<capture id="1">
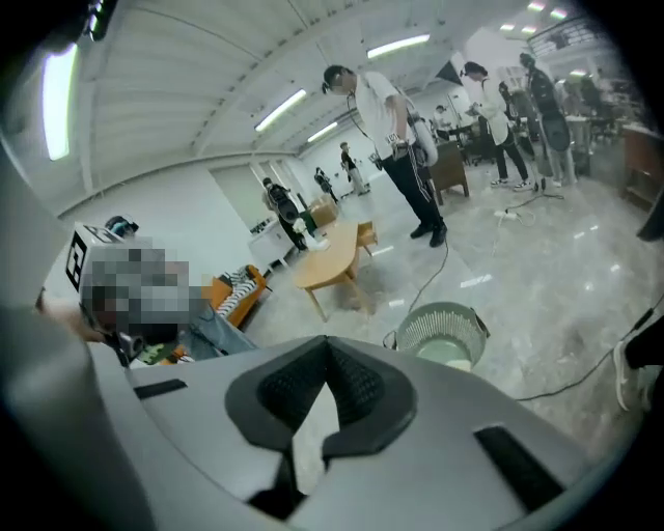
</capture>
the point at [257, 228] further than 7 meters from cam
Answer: No.
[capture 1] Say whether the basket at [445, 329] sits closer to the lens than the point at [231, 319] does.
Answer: Yes.
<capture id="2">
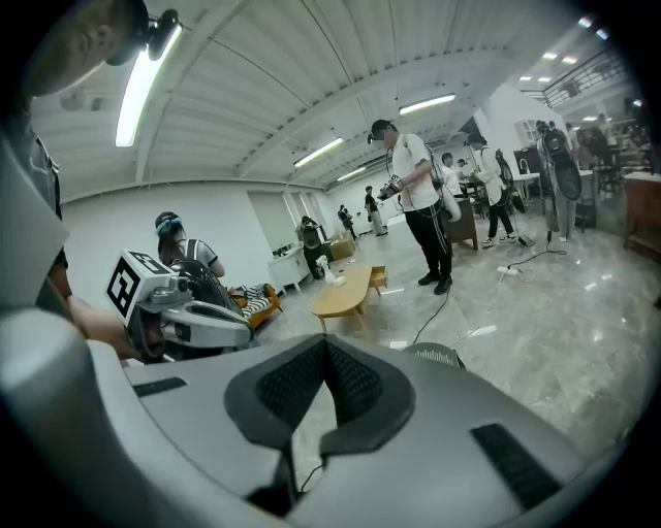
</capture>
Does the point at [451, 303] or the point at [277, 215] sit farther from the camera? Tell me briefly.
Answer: That's the point at [277, 215].
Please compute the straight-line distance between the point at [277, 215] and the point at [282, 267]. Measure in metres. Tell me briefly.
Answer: Best guess: 1.58 meters.
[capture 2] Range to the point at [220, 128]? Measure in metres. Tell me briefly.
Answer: I'd say 1.58 meters.
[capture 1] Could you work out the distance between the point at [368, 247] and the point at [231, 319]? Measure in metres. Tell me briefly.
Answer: Looks like 1.93 meters.
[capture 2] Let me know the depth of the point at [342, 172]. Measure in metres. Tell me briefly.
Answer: About 4.86 meters from the camera.
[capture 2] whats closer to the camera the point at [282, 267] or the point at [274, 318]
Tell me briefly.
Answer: The nearer one is the point at [274, 318].
